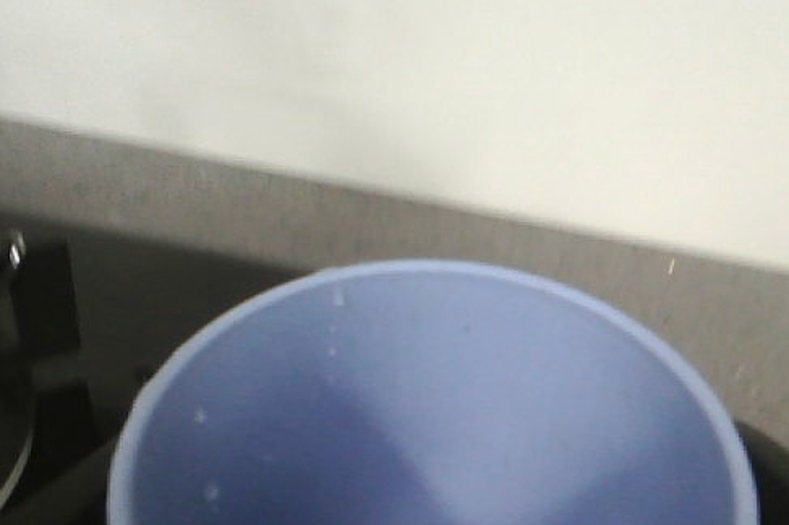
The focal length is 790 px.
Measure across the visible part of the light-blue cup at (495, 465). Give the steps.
Real span ≈ 7.3 cm
Edges: (114, 465), (747, 465)
Span in pixels = 747 − 114 = 633 px
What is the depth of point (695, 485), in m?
0.12
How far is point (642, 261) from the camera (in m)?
0.44
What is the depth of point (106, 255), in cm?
38.3
